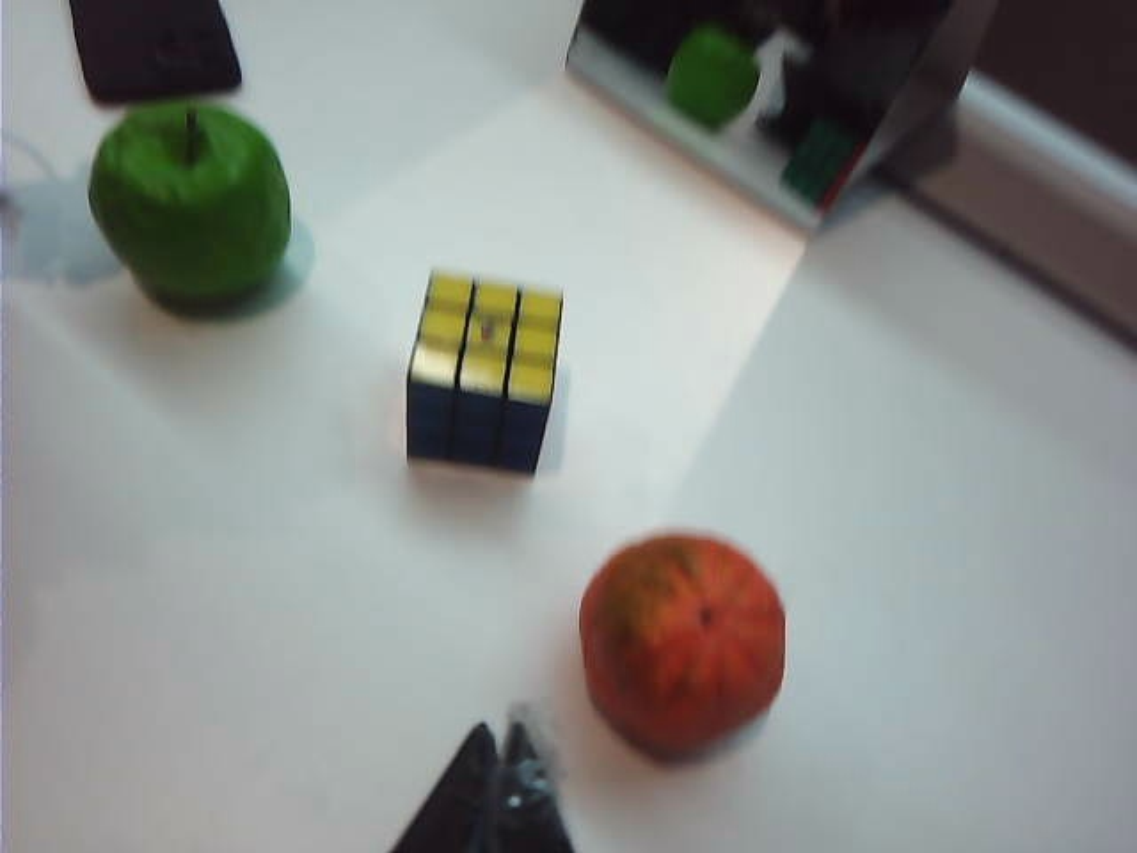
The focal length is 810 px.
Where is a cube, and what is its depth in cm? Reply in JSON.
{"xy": [484, 359], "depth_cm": 31.9}
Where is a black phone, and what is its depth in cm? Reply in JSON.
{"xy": [144, 48], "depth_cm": 45.4}
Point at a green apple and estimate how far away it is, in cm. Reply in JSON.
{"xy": [187, 194], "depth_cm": 32.5}
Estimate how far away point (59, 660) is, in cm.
28.7
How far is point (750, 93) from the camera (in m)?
0.467
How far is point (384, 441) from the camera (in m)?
0.358
